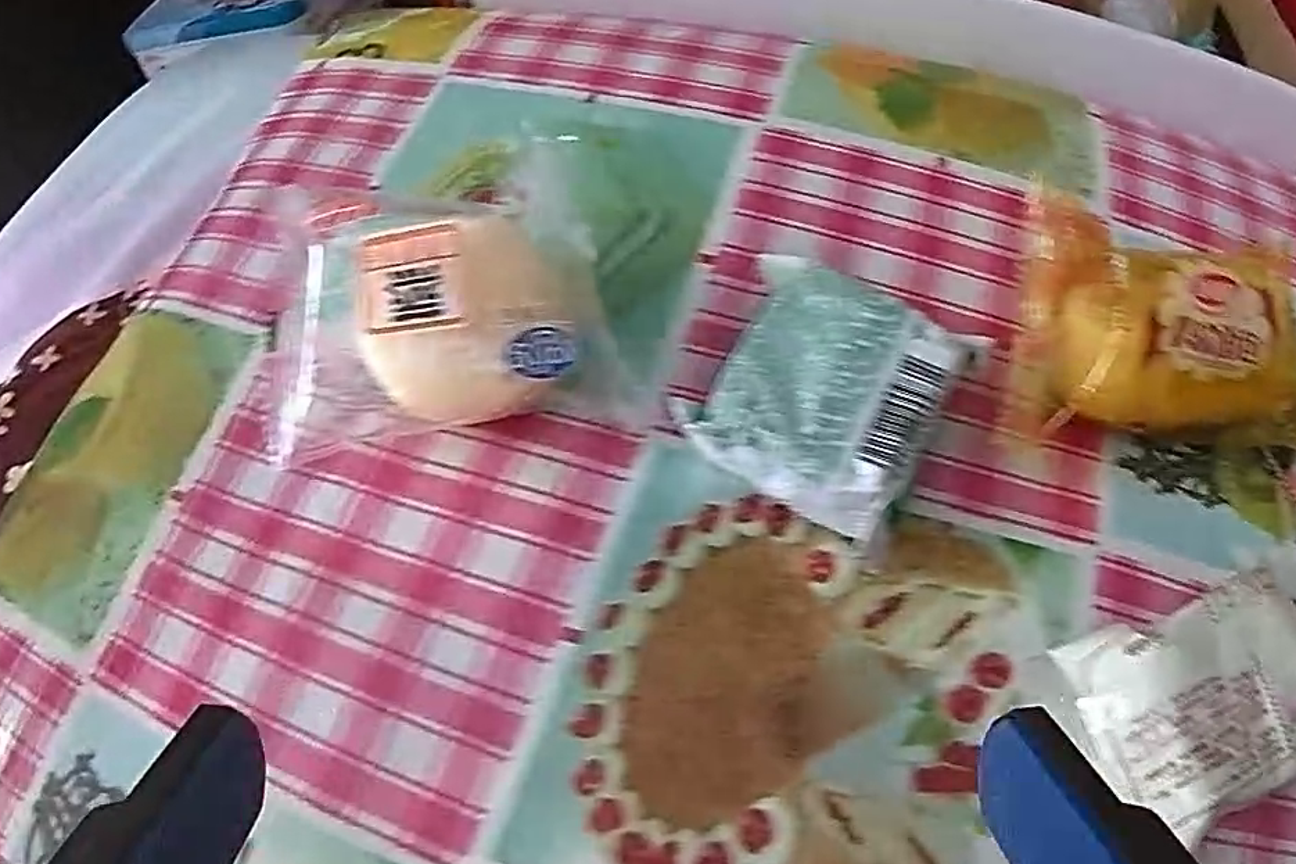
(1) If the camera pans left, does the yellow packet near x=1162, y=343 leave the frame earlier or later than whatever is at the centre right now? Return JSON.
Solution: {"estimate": "earlier"}
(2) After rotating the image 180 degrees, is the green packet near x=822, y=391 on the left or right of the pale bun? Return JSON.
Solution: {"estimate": "left"}
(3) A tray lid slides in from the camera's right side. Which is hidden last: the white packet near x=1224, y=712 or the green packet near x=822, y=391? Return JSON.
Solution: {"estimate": "the green packet"}
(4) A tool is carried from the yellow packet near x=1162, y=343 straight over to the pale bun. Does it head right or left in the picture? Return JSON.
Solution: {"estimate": "left"}
